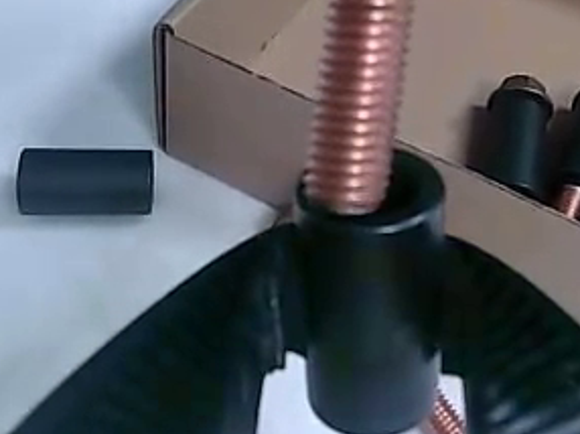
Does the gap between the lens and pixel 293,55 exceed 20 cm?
Yes
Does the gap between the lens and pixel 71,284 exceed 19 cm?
Yes
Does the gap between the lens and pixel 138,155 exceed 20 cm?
Yes
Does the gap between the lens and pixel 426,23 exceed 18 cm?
Yes
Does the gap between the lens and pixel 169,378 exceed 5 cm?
Yes
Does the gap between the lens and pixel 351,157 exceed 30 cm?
No
